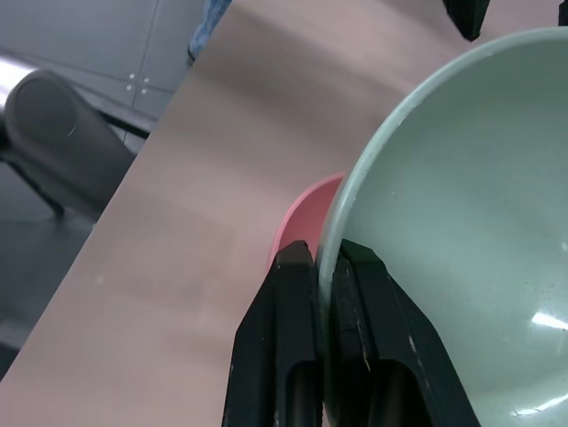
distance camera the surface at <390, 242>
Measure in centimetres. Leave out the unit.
10.9
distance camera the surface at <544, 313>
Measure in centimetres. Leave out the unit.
12.9
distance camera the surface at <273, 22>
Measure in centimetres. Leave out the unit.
29.3
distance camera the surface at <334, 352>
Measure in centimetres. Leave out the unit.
6.8
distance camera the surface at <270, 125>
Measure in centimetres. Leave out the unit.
26.1
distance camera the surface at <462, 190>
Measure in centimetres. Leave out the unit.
11.4
